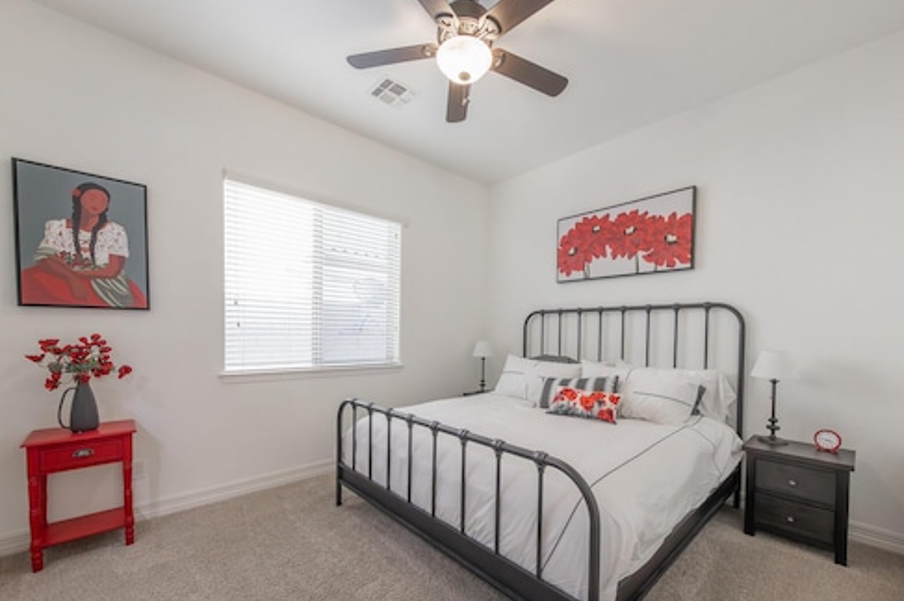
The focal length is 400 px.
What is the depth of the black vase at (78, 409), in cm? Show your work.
Opposite edges: (78, 379), (78, 433)
Physical size ~ 28.3 cm
Apparent size = 433 - 379 = 54 px
Distance = focal length * physical size / apparent size = 400 * 28.3 / 54 = 209.6 cm
